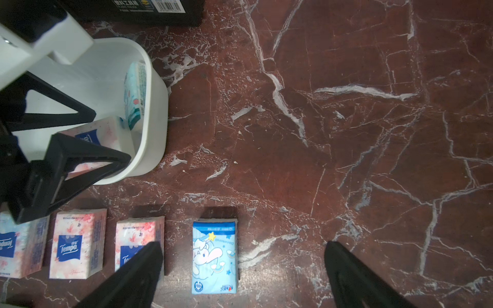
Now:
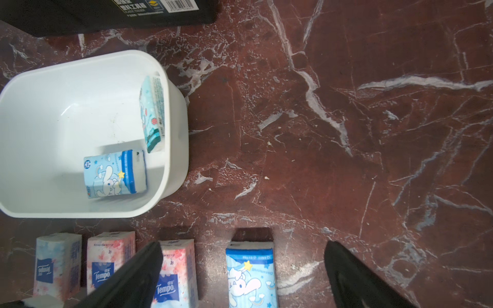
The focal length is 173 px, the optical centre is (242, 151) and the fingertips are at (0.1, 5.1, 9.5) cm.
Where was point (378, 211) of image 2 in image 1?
[326, 193]
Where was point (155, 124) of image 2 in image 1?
[136, 104]
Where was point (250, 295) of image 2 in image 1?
[212, 263]
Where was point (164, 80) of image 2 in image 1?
[148, 68]
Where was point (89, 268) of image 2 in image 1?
[55, 241]
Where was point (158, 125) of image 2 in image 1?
[139, 105]
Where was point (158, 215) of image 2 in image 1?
[131, 194]
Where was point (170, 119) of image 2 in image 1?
[150, 101]
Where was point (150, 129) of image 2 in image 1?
[131, 108]
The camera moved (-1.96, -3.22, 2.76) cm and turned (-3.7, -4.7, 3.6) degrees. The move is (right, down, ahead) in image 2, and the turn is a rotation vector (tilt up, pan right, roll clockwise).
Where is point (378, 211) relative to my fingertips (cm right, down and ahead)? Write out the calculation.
Same point in image 1: (326, 193)
Lens distortion: small
Without the rotation = (326, 193) rotated by (3.7, 4.7, -3.6) degrees = (345, 177)
Disparity in y = 177 - 211 = -34 px
Pixels from centre = 177 - 151 = 26 px
Depth = (focal length · move down - pixels from centre · move ahead) / disparity = (173 · (-3.22) - 26 · 2.76) / (-34) = (-557.06 - 71.76) / (-34) = -628.82 / (-34) = 18.5 cm
Right of the camera ≈ 14.6 cm
Down from the camera ≈ 6.0 cm
Offset = (right, down, depth) - fingertips = (14.6, 6.0, 18.5) - (0.1, 5.1, 9.5) = (14.5, 0.9, 9.0) cm
Would the fingertips close on that exact spot? no
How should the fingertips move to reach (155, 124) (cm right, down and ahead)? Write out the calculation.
Same point in image 1: (136, 104)
Lens distortion: small, but non-square pixels can throw off triangulation
Depth ≈ 18.8 cm
Right of the camera = (x - centre x) · depth / focal length = (155 - 242) · 18.8 / 173 = -9.5 cm
Down from the camera = (y - centre y) · depth / focal length = (124 - 151) · 18.8 / 173 = -2.9 cm
Offset = (right, down, depth) - fingertips = (-9.5, -2.9, 18.8) - (0.1, 5.1, 9.5) = (-9.6, -8.0, 9.3) cm
Would the fingertips close on that exact spot? no
